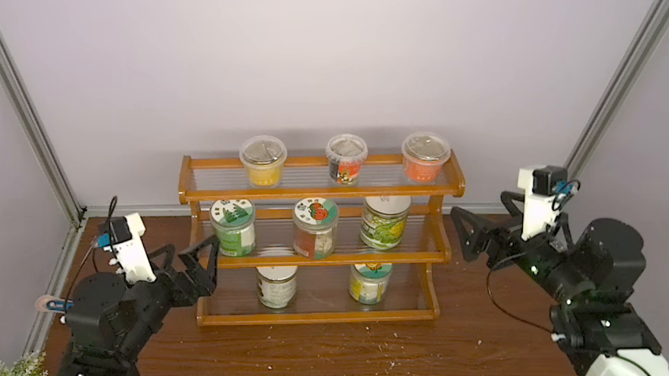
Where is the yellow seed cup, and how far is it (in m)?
(263, 156), 0.837 m
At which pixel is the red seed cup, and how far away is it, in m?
(346, 152), 0.841 m
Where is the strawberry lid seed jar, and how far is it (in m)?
(315, 218), 0.887 m
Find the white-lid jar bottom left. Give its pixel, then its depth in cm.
(276, 283), 97.7 cm
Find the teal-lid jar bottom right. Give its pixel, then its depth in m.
(368, 284), 1.000 m
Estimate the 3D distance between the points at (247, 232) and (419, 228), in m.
0.400
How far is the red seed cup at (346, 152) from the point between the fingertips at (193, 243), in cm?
30.5
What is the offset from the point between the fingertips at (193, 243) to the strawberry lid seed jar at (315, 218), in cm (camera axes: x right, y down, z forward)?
19.0, -4.9, 15.5
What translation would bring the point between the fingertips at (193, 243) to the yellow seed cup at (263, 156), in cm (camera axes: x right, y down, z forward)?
9.8, -15.0, 10.5
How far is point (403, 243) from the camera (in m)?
0.974
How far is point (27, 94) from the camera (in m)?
1.031
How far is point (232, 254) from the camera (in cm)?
94.3
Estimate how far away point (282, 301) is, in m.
1.022
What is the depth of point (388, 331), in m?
1.014
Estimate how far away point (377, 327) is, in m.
1.027
